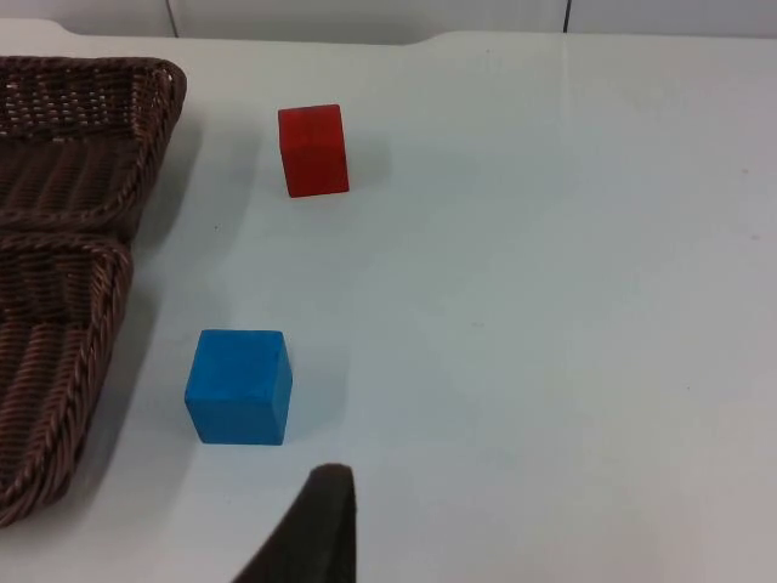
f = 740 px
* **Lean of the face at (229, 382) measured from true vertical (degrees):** 88
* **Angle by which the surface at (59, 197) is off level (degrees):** 1
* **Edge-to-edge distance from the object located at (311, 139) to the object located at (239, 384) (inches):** 6.8
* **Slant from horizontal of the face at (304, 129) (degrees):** 1
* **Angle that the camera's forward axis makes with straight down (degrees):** 42
